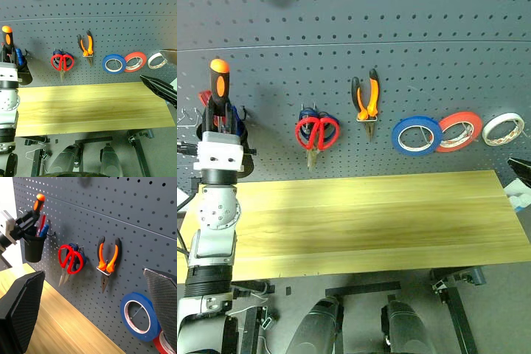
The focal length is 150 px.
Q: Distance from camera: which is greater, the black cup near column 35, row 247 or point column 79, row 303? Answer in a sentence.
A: The farther one is point column 79, row 303.
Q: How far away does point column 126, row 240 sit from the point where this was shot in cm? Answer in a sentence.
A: It's roughly 34.2 centimeters from the lens.
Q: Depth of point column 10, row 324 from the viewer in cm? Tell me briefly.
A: Looks like 5.7 centimeters.
